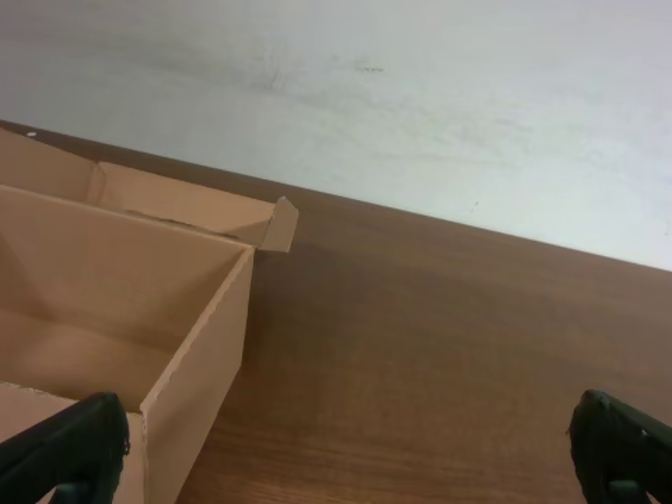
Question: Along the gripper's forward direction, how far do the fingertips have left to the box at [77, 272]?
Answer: About 0.195 metres.

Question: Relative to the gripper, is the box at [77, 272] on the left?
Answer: Yes.

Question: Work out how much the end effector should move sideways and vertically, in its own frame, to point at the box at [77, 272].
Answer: Left: 0.186 metres, down: 0.072 metres.

